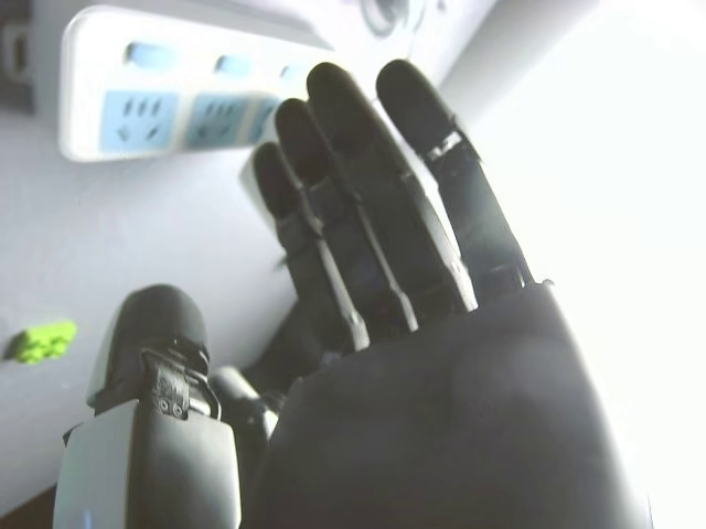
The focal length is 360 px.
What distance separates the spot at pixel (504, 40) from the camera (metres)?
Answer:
0.390
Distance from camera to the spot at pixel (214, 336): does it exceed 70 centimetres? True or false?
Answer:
false
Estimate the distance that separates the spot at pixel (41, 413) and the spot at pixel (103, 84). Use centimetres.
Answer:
35.3
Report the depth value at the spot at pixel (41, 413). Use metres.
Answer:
0.331
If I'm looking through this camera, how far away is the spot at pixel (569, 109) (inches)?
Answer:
16.8
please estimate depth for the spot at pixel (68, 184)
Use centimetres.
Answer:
19.1
